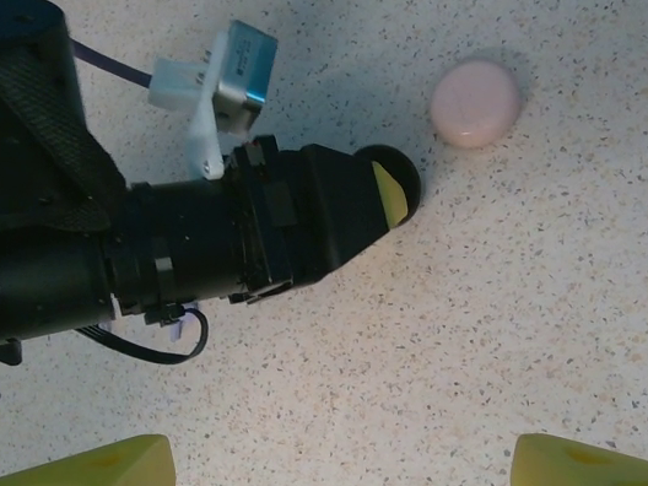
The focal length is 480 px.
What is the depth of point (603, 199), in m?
0.25
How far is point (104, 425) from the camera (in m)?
0.39
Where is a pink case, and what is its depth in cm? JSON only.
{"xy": [476, 101], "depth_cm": 26.2}
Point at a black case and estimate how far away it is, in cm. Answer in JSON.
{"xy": [410, 174], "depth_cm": 27.6}
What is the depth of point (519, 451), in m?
0.09
